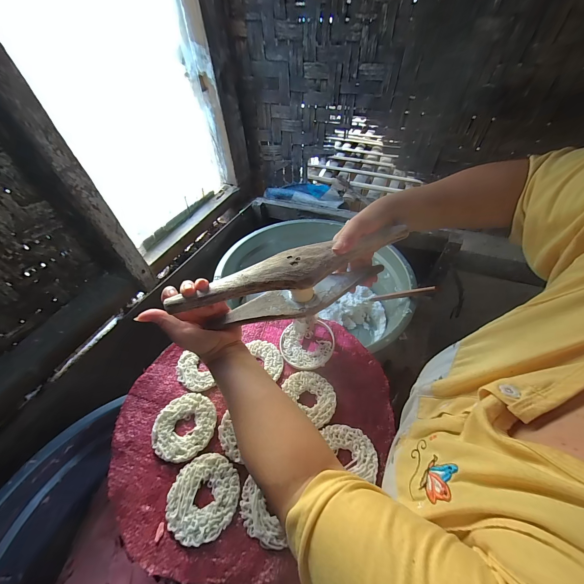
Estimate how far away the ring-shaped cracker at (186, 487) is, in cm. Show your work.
Edge pixels: (202, 454), (202, 544)
True size ≈ 10.2 cm
Size in the image = 544 - 454 = 90 px
Focal length ≈ 260 px
Distance = focal length × true size / size in the image = 260 × 10.2 / 90 = 29.5 cm
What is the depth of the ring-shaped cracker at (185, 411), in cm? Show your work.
Edge pixels: (184, 394), (184, 462)
True size ≈ 9.1 cm
Size in the image = 462 - 394 = 68 px
Distance = focal length × true size / size in the image = 260 × 9.1 / 68 = 34.8 cm
